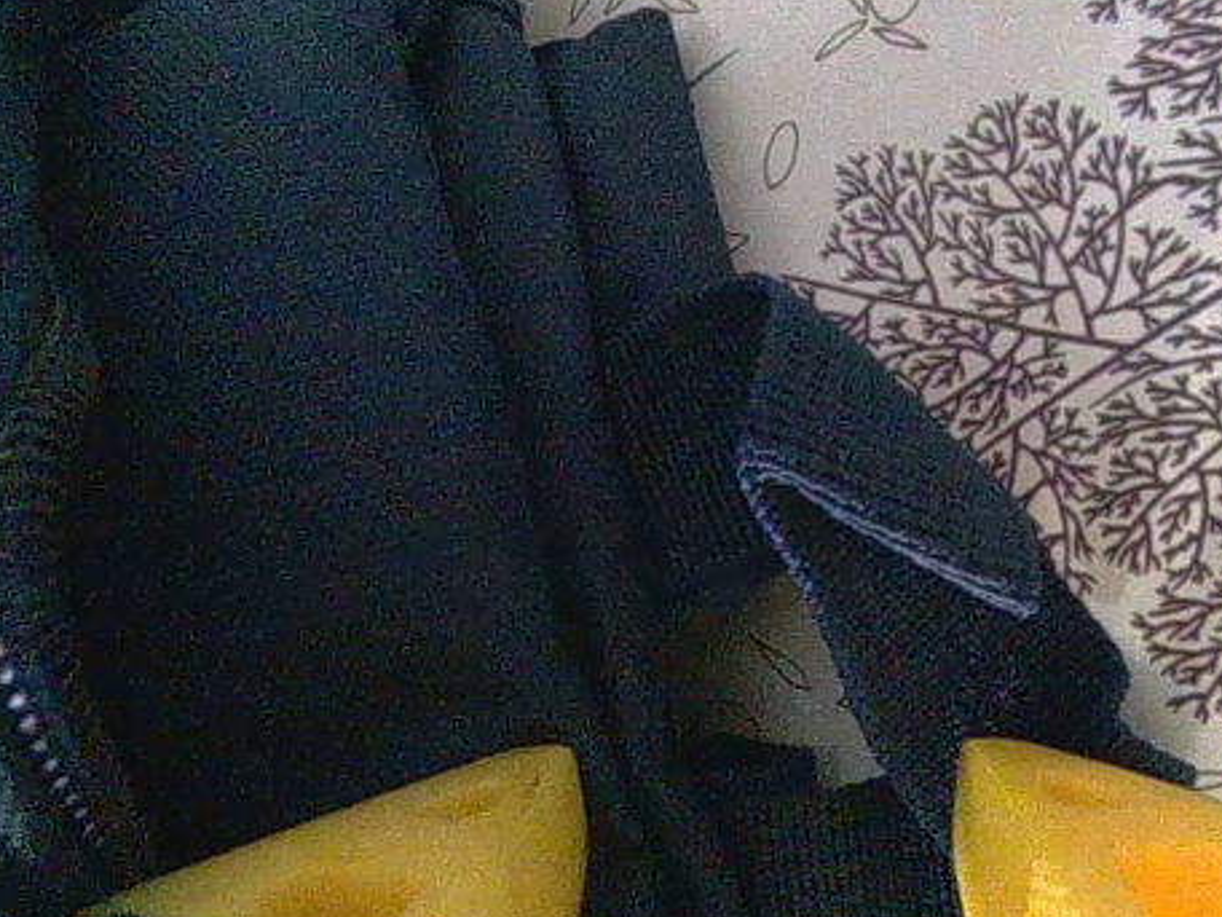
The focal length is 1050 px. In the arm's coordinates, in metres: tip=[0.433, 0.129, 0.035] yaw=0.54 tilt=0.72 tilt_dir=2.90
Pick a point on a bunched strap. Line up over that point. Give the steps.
Bunched strap: at (856, 478)
Going straight down, the gripper lands at: (850, 746)
Error right in the image ≈ 0.008 m
Error up in the image ≈ 0.028 m
Image right, in the arm's axes = (cos(yaw), sin(yaw)) = (cos(0.54), sin(0.54)) = (0.858, 0.514)
Image up, in the arm's axes = (-sin(yaw), cos(yaw)) = (-0.514, 0.858)
Move = error right × image right + error up × image up = 0.008 × (0.858, 0.514) + 0.028 × (-0.514, 0.858) = (-0.008, 0.028) m
Goal = tip + move = (0.433, 0.129) + (-0.008, 0.028) = (0.425, 0.157) m
Length of the move = √((-0.008)² + 0.028²) = 0.029 m
Lined up before moving (within 0.02 m)? 0.029 ≥ 0.02, so no
